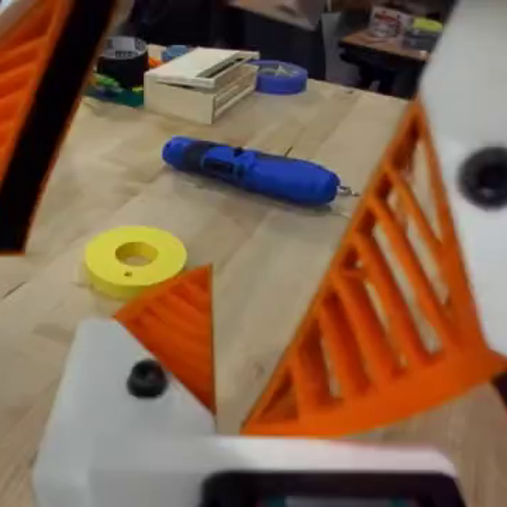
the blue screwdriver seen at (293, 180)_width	1.7 inches.
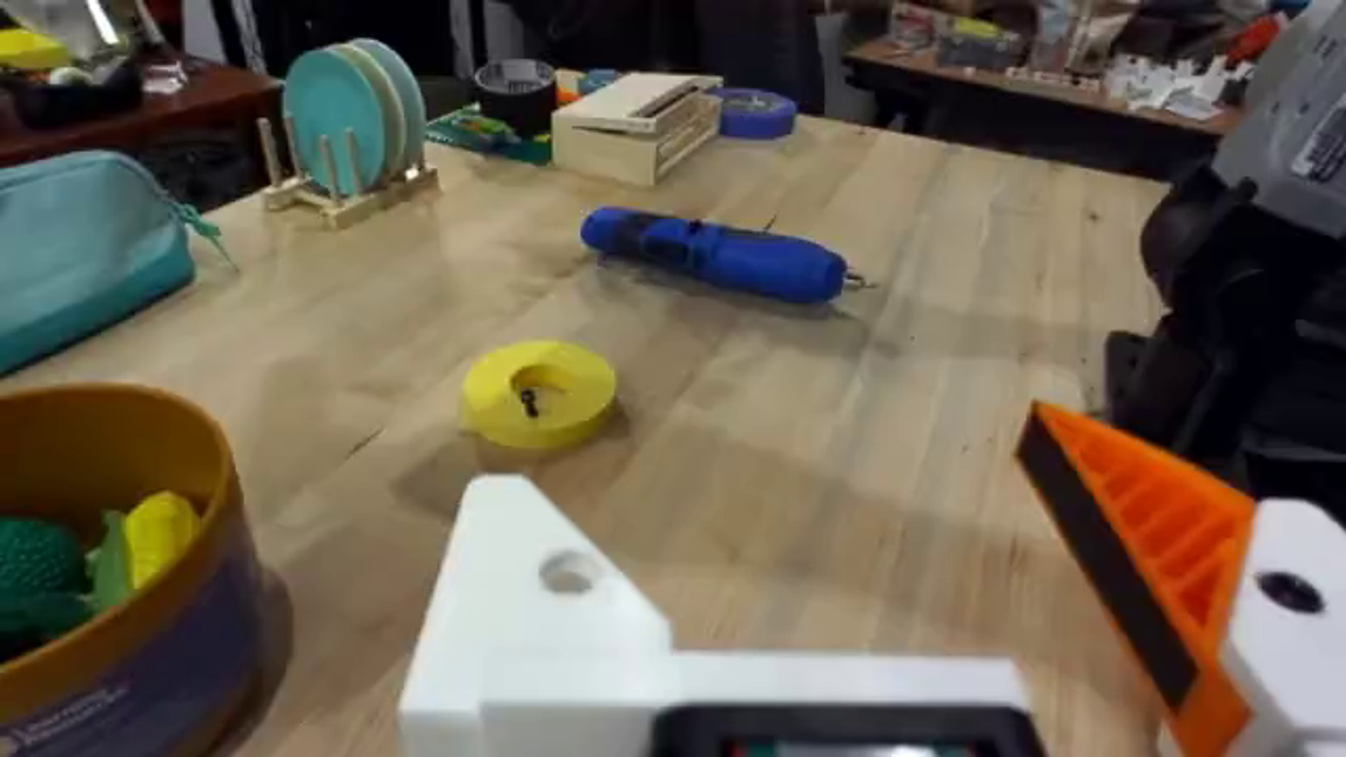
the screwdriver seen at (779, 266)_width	1.6 inches.
